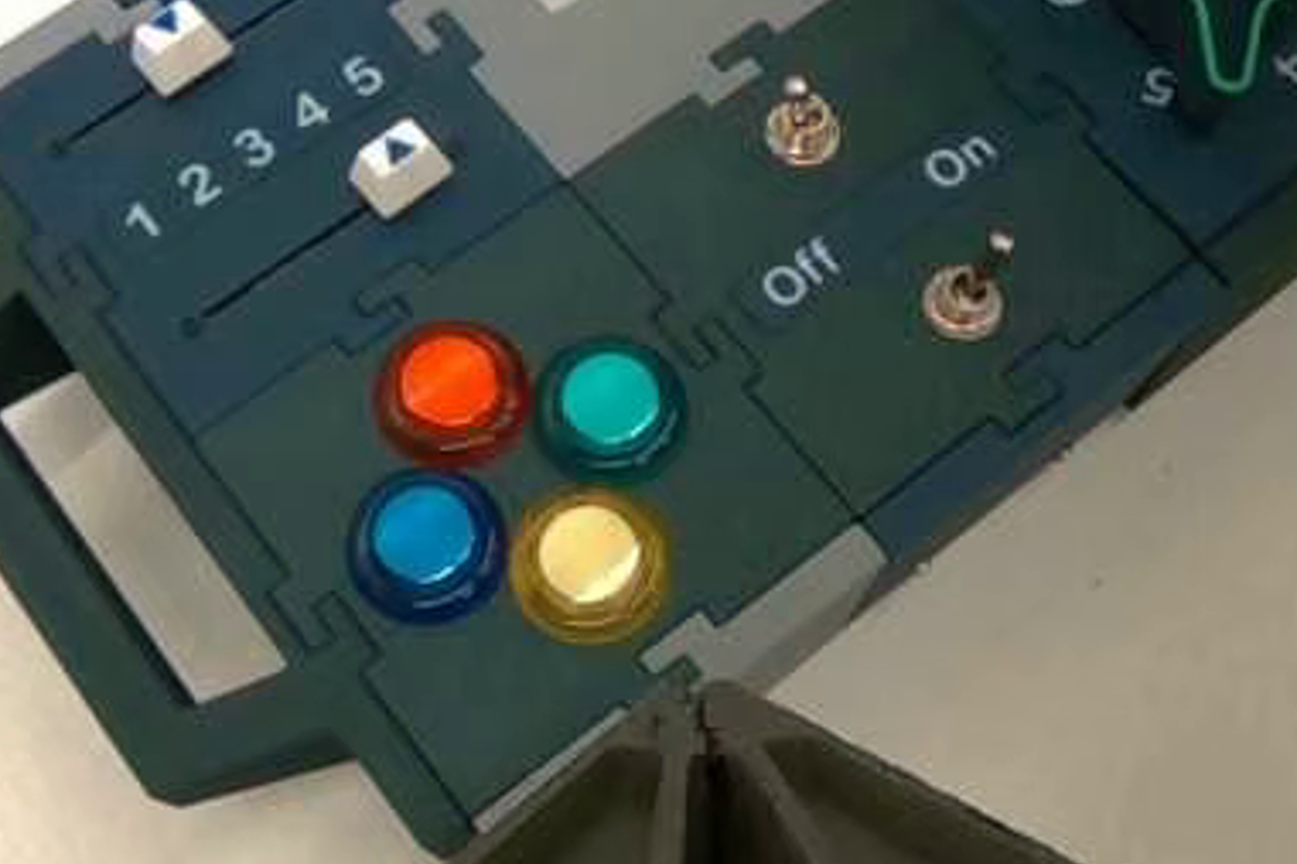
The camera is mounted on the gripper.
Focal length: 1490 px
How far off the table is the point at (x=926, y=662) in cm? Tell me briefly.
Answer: It's 0.0 cm up.
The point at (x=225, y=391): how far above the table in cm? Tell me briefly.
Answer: Its height is 8.7 cm.
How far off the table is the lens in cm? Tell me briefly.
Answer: The camera is at 37.8 cm.
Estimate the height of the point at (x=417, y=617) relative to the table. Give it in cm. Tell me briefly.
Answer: It's 8.9 cm up.
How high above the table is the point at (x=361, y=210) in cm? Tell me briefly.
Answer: It's 8.5 cm up.
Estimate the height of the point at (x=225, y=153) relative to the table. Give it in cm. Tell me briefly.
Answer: Its height is 8.6 cm.
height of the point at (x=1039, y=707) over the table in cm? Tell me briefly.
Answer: It's 0.0 cm up.
